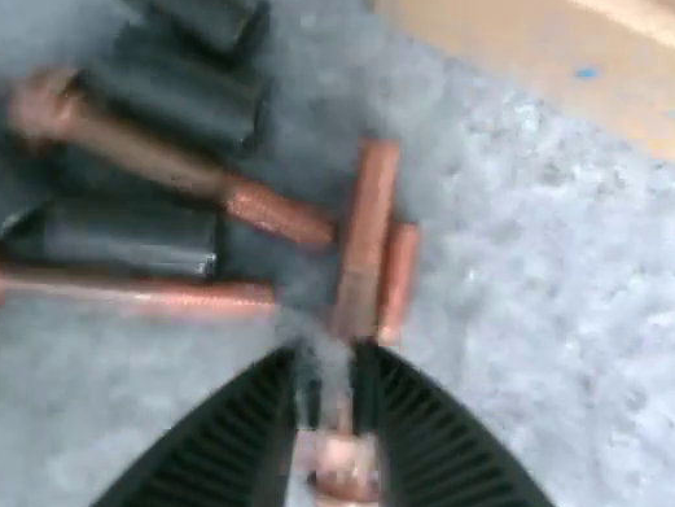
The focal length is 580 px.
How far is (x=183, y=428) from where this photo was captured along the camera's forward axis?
0.096 meters

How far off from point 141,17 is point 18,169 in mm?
46

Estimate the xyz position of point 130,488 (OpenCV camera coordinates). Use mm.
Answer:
(-28, 32, 83)

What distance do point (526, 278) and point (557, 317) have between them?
1.3 centimetres

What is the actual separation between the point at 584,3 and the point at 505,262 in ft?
0.230

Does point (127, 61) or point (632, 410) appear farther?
point (632, 410)

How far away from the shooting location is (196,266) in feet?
0.449

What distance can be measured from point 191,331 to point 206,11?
0.076 m

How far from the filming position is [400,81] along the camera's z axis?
0.147 metres

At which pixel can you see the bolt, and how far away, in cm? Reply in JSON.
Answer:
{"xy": [366, 210], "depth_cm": 13.7}

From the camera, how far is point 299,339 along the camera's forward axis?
0.494ft

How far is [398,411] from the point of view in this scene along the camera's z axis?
0.106 m

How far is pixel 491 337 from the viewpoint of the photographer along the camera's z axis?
15.1 centimetres

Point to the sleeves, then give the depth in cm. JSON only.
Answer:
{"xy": [137, 236], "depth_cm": 13.5}

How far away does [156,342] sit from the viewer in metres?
0.150

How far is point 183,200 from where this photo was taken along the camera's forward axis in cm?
14.4

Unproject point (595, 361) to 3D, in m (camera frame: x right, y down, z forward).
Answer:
(0.068, 0.028, 0.152)
